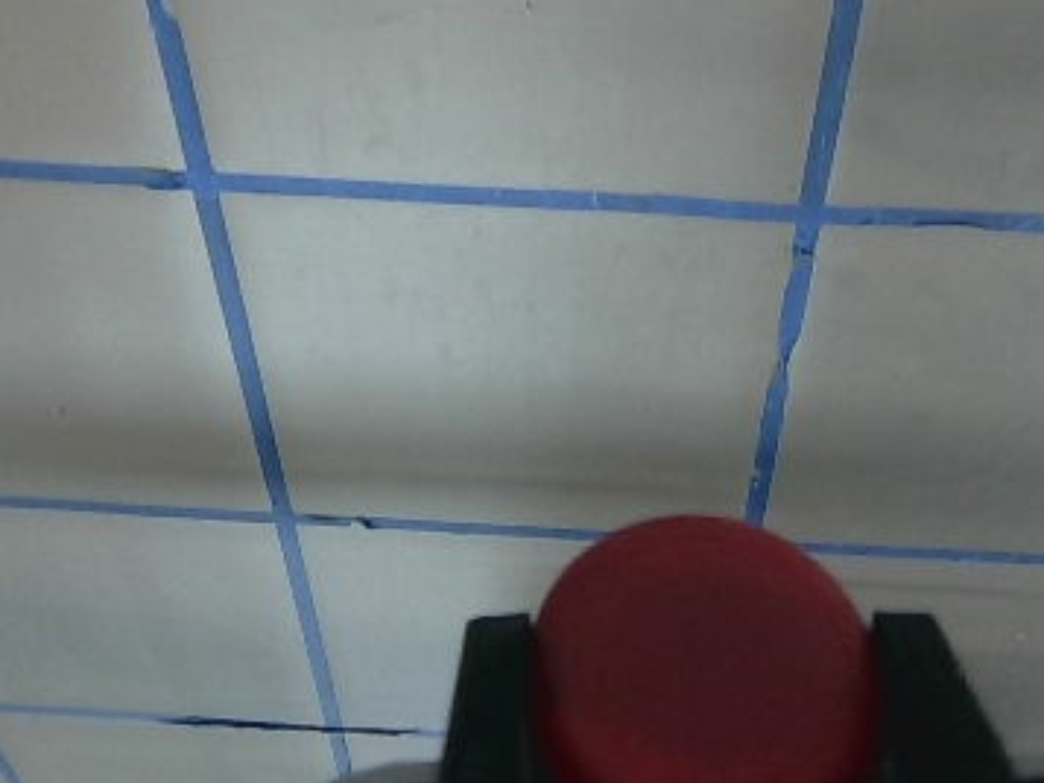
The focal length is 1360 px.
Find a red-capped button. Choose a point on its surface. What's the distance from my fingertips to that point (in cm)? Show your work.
Where the fingertips would meet: at (698, 692), depth: about 16.0 cm
Red-capped button: at (706, 655), depth: about 13.9 cm
Ahead = object depth - fingertip depth = 13.9 - 16.0 = -2.1 cm
Right of the fingertips: about -0.1 cm
Down from the fingertips: about -1.1 cm
Straight-line distance = sqrt(ahead^2 + right^2 + down^2) = sqrt((-2.1)^2 + (-0.1)^2 + (-1.1)^2) = 2.4 cm
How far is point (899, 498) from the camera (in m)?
0.661
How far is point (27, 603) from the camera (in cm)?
77.3
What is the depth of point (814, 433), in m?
0.629
